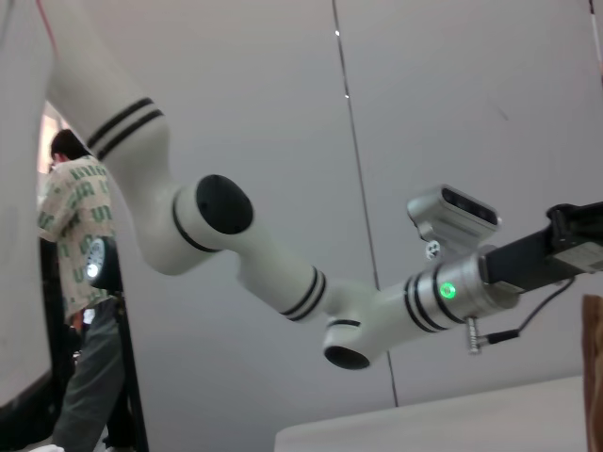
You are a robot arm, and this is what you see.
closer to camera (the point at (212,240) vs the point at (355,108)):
point at (212,240)
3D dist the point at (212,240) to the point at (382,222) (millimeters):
466
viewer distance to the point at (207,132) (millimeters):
921
